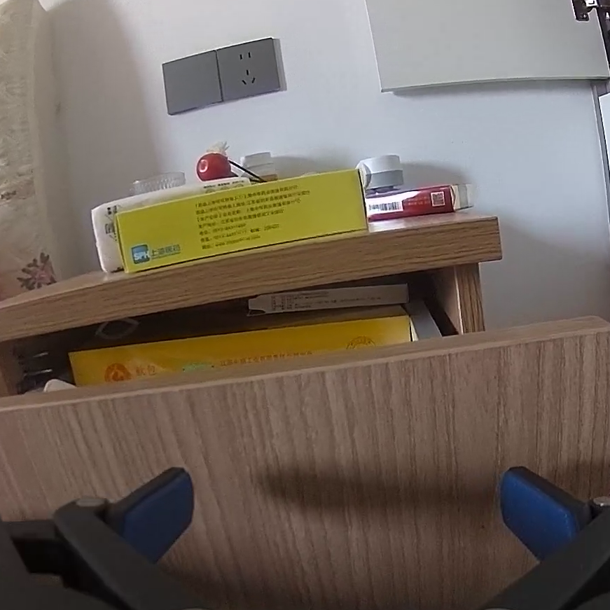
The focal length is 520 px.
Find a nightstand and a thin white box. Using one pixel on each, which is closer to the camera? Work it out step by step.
Nightstand: at (227, 272), depth ≈ 29.0 cm
Thin white box: at (332, 300), depth ≈ 40.8 cm
Comparison: 29.0 < 40.8
Answer: nightstand
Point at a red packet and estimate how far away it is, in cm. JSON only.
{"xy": [420, 202], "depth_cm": 40.5}
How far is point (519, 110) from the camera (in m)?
0.666
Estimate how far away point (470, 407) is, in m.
0.151
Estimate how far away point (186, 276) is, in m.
0.292
